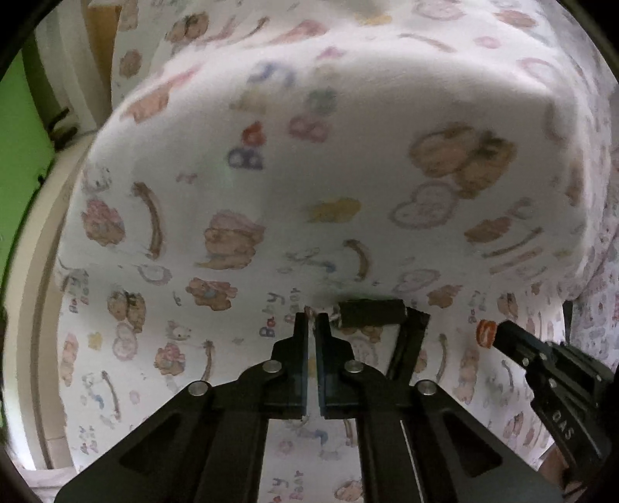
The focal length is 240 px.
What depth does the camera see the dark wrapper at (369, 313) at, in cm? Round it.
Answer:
The dark wrapper at (369, 313) sits about 15 cm away.
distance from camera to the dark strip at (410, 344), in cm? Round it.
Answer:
I'd say 15 cm.
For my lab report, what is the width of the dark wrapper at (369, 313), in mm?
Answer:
Maybe 19 mm.
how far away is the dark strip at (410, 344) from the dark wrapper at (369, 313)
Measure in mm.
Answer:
Best guess: 39 mm.
